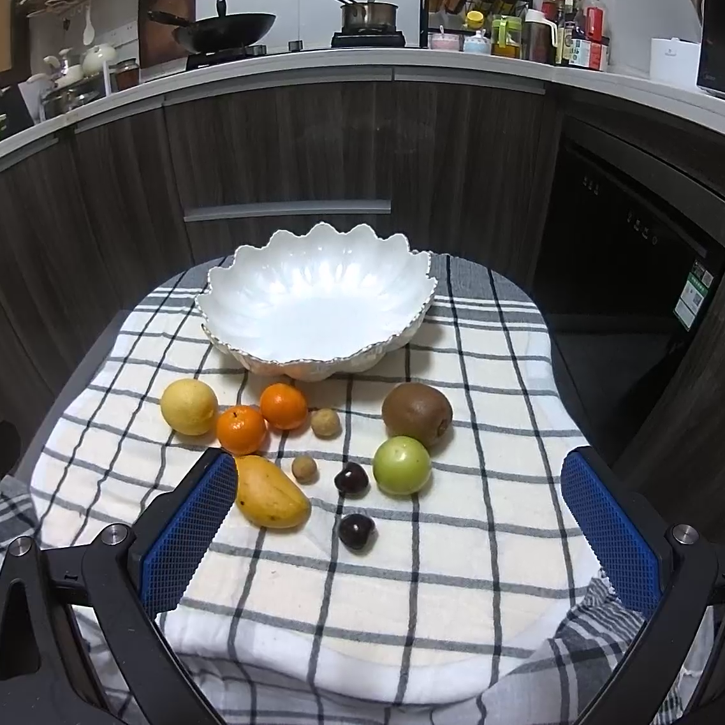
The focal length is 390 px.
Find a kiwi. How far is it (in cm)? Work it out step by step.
Position in the image: (419, 412)
Opposite edges: (385, 399), (449, 424)
Apparent size = √((449 − 385)² + (424 − 399)²) = 69 px
Actual size ≈ 6.0 cm
Depth = focal length × actual size ÷ apparent size = 390 × 6.0 ÷ 69 = 33.9 cm
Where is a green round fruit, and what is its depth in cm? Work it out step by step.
Position in the image: (401, 467)
Opposite edges: (372, 465), (430, 465)
Apparent size = 430 − 372 = 58 px
Actual size ≈ 4.6 cm
Depth = focal length × actual size ÷ apparent size = 390 × 4.6 ÷ 58 = 30.9 cm
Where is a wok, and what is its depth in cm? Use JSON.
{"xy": [231, 29], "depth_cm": 78.1}
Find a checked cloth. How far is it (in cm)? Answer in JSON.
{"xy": [476, 611], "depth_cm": 22.8}
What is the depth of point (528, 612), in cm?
22.4
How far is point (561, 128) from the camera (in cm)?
78.0
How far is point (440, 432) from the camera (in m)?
0.330
